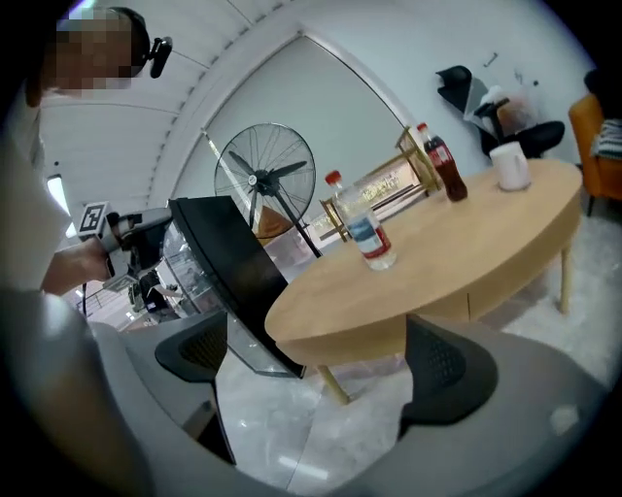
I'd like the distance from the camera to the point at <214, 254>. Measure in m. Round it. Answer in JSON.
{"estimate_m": 0.58}

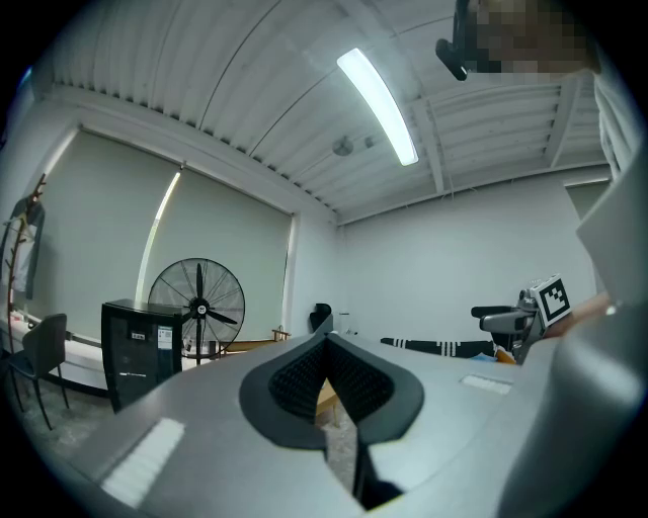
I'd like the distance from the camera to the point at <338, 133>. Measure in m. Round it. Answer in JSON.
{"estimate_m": 1.40}

